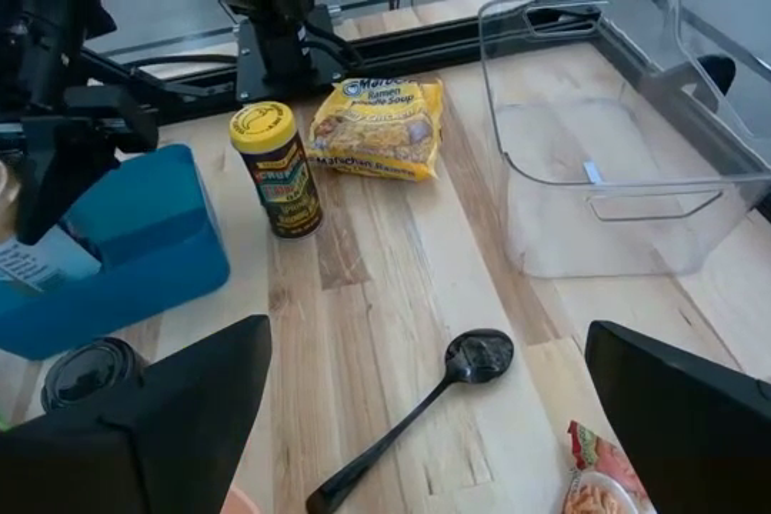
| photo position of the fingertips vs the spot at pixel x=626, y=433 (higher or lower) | Higher |
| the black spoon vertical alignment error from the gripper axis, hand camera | Down by 0.114 m |
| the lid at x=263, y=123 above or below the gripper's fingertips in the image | Above |
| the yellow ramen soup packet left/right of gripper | Left |
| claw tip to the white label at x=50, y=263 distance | 0.316 m |
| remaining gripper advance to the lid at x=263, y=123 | 0.256 m |
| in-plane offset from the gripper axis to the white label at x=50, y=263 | Left by 0.241 m, down by 0.057 m |
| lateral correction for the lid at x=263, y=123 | Left |
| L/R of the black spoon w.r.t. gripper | Right |
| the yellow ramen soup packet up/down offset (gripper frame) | Up by 0.015 m |
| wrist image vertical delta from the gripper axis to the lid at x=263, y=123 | Up by 0.030 m |
